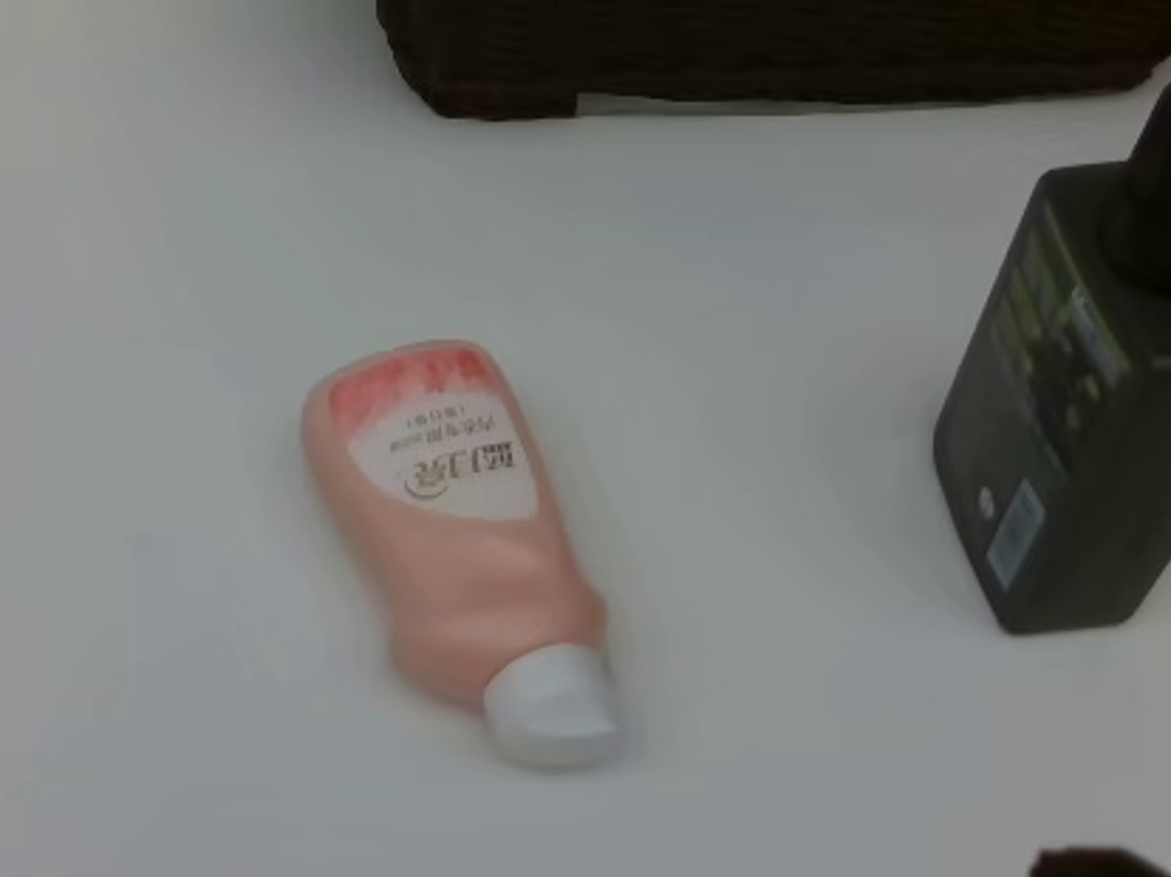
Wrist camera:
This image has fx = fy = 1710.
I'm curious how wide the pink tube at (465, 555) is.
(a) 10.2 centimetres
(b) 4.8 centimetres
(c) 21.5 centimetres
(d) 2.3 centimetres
b
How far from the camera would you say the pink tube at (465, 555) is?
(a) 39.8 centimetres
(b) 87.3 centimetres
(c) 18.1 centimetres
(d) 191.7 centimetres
a
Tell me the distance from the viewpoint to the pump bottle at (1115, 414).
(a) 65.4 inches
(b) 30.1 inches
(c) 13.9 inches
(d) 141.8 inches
c
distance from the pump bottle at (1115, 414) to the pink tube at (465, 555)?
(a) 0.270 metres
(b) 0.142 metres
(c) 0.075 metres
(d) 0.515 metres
b
